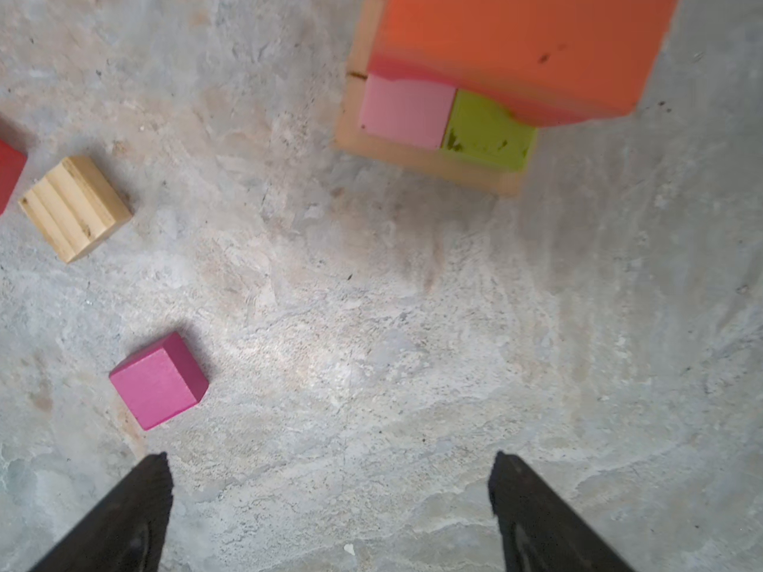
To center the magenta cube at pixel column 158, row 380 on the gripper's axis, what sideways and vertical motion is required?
Move the gripper 7.3 centimetres left and 3.7 centimetres down.
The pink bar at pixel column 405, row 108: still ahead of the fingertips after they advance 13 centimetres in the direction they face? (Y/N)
N
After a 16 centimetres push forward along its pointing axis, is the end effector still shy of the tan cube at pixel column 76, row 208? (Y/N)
N
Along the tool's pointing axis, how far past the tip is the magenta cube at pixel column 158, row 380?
Something like 7.1 centimetres.
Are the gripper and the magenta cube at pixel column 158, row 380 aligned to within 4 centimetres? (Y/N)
N
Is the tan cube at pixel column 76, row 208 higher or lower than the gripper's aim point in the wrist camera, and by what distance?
That's 3.1 centimetres up, gripper frame.
